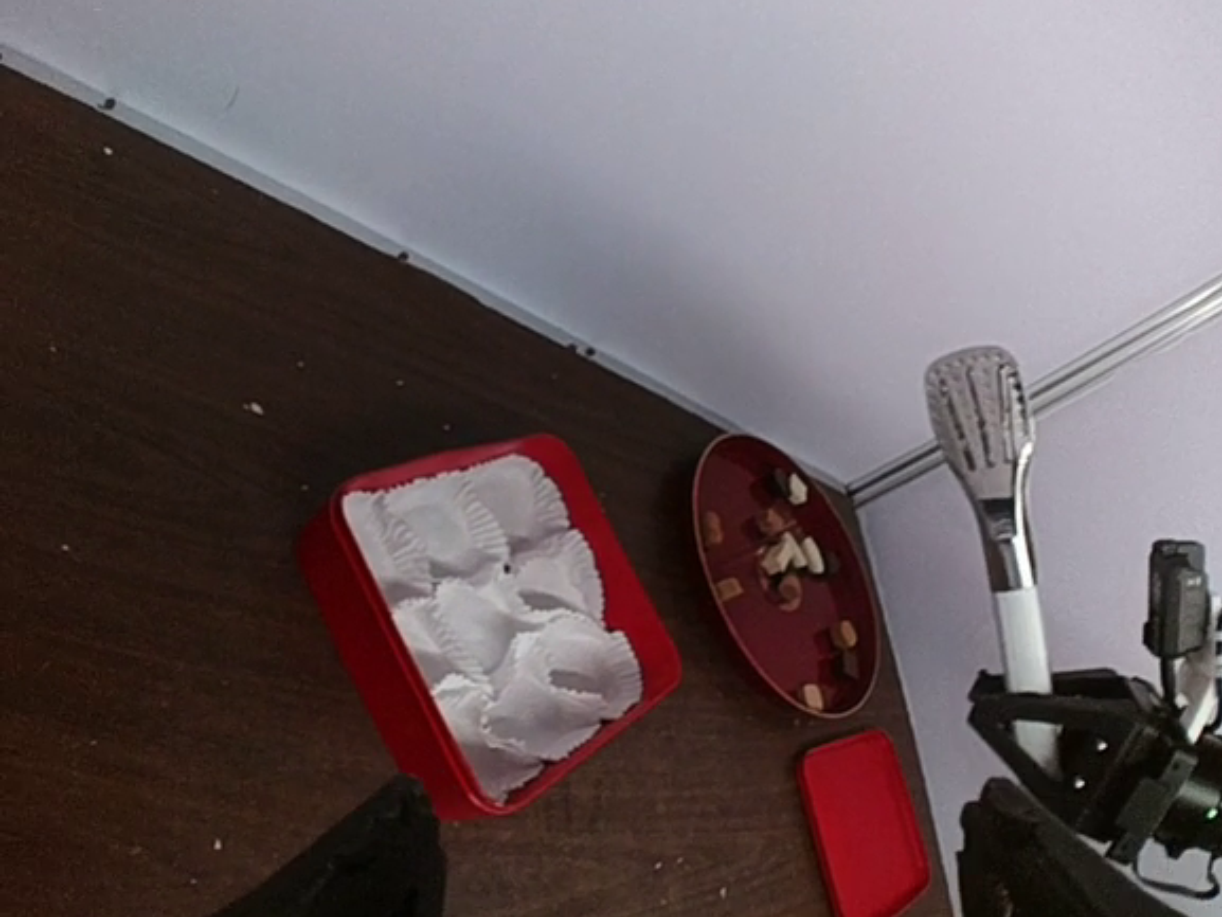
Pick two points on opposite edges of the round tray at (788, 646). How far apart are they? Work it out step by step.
True size ≈ 30.4 cm
Opposite edges: (717, 439), (853, 709)
Apparent size = sqrt((853 - 717)^2 + (709 - 439)^2) = 302 px
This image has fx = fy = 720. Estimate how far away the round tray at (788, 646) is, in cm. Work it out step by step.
Distance from the camera = focal length * true size / apparent size = 720 * 30.4 / 302 = 72.5 cm
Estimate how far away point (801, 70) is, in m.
0.467
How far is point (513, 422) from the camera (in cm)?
52.3
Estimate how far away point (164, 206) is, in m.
0.349
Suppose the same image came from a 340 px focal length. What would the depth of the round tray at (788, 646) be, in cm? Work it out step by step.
Distance from the camera = focal length * true size / apparent size = 340 * 30.4 / 302 = 34.2 cm
